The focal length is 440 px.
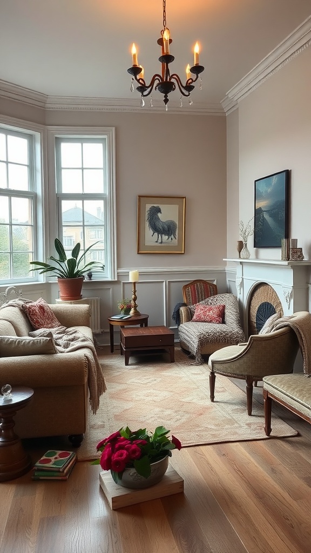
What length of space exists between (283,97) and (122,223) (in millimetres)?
2540

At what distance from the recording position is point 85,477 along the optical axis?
254 centimetres

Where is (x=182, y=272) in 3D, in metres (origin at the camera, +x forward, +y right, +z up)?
(6.05, 0.37, 0.05)

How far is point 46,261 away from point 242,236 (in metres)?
2.54

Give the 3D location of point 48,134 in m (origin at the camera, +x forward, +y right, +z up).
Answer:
(5.70, -1.39, 1.85)

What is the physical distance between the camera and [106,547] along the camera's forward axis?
191 cm

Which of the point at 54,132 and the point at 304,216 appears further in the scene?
the point at 54,132

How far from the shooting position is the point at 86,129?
18.8 feet

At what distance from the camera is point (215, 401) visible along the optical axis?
370cm

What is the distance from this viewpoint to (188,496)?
2.31 metres

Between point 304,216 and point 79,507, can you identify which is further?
point 304,216

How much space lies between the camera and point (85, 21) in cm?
379

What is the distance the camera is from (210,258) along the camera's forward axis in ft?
20.2

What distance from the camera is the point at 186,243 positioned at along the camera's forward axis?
6070mm

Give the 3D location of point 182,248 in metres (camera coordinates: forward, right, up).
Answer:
(6.03, 0.37, 0.39)

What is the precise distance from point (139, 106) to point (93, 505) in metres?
4.95

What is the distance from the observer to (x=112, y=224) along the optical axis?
230 inches

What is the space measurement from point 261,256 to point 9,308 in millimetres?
2787

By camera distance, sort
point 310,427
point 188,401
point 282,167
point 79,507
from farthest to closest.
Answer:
point 282,167
point 188,401
point 310,427
point 79,507

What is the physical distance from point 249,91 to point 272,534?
461 cm

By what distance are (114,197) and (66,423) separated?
360 cm

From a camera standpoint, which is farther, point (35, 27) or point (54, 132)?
point (54, 132)

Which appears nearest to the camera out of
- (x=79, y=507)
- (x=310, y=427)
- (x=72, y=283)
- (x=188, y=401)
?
(x=79, y=507)
